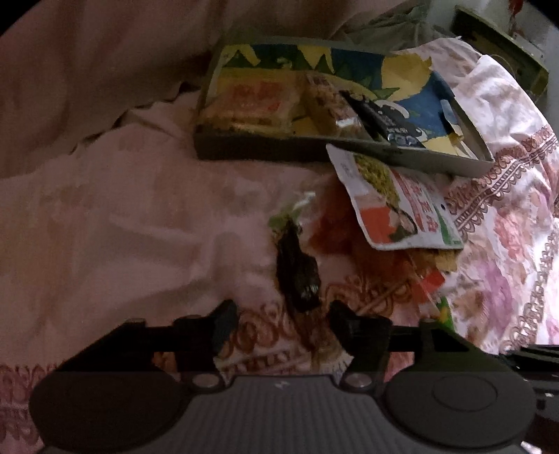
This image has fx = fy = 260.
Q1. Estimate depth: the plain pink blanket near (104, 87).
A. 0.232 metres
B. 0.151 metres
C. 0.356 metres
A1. A. 0.232 metres

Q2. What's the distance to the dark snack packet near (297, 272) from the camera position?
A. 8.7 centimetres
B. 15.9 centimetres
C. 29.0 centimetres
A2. B. 15.9 centimetres

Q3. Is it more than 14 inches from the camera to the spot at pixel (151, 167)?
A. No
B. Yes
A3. A. No

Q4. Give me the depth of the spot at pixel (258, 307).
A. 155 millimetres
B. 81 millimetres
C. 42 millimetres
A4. A. 155 millimetres

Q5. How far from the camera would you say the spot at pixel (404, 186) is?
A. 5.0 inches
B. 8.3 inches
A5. B. 8.3 inches

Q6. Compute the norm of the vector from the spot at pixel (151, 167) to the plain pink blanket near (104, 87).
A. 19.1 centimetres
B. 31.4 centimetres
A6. A. 19.1 centimetres

